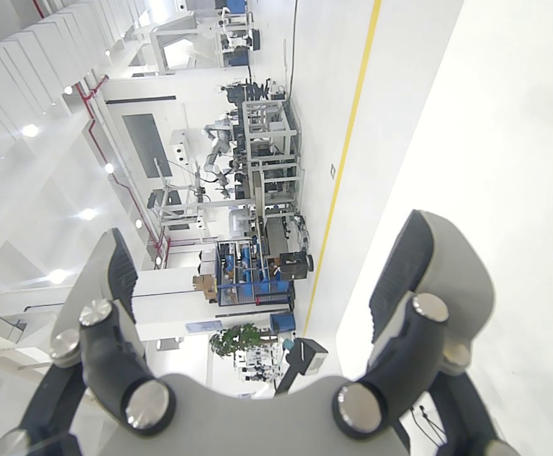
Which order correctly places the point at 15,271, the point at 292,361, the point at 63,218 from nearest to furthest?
the point at 292,361, the point at 15,271, the point at 63,218

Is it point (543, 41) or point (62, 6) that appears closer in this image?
point (543, 41)

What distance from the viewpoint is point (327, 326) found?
3.545 meters

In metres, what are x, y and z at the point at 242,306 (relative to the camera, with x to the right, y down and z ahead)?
(-0.741, 1.608, 5.868)

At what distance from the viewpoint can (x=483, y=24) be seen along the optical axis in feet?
0.835

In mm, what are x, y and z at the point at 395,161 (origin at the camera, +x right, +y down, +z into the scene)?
(697, -404, 1678)

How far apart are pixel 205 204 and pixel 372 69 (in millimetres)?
3529

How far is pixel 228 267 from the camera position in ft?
18.919

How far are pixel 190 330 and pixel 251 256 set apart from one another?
86.11 inches

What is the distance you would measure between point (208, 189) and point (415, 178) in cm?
477.8

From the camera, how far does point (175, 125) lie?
6725 mm

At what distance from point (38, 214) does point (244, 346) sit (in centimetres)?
491.9

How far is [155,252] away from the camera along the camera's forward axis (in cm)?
758.1

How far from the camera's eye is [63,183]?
17.555 feet

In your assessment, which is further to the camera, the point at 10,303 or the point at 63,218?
the point at 63,218

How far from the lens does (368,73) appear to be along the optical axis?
1.851 metres

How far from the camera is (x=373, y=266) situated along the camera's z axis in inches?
21.99

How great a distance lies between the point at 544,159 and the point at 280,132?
157.34 inches

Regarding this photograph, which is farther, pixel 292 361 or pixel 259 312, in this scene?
pixel 259 312

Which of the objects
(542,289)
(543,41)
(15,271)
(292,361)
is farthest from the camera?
(15,271)

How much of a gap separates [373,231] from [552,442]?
6.219ft

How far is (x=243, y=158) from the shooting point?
432.6 centimetres

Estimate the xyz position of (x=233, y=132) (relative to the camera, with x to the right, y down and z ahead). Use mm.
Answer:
(-684, -1500, 4202)
